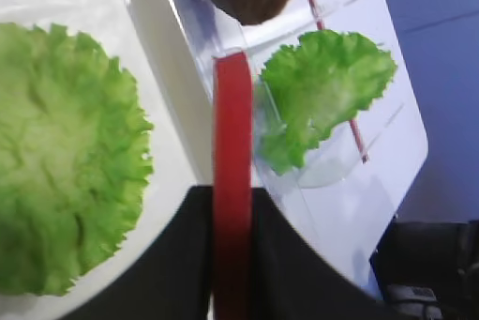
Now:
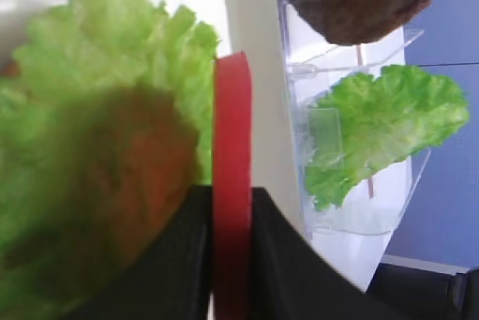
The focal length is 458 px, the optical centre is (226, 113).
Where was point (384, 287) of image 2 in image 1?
[396, 239]
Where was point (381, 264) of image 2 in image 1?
[393, 222]
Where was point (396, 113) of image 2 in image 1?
[322, 74]
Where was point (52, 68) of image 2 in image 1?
out of view
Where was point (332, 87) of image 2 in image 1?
[265, 63]
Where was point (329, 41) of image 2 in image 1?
[242, 24]
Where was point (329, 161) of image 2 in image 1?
[278, 129]
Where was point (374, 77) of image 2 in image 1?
[294, 47]
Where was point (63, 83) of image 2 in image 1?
out of view
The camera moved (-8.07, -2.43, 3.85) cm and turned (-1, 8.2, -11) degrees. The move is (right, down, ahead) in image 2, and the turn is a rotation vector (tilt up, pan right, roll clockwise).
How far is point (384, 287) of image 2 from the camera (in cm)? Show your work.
Same point in image 1: (396, 239)
Lens distortion: small
Corrected for the turn = (396, 239) rotated by (1, -8.2, 11) degrees = (300, 249)
Parallax in x = 300 - 384 = -84 px
Pixels from centre = 300 - 226 = 74 px
Depth = (focal length * move right - pixels from centre * move ahead) / parallax = (458 * (-8.07) - 74 * 3.85) / (-84) = (-3696.06 - 284.9) / (-84) = -3980.96 / (-84) = 47.4 cm
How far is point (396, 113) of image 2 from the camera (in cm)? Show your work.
Same point in image 1: (322, 74)
Lens distortion: small
Corrected for the turn = (322, 74) rotated by (1, -8.2, 11) degrees = (262, 79)
Parallax in x = 262 - 396 = -134 px
Pixels from centre = 262 - 226 = 36 px
Depth = (focal length * move right - pixels from centre * move ahead) / parallax = (458 * (-8.07) - 36 * 3.85) / (-134) = (-3696.06 - 138.6) / (-134) = -3834.66 / (-134) = 28.6 cm
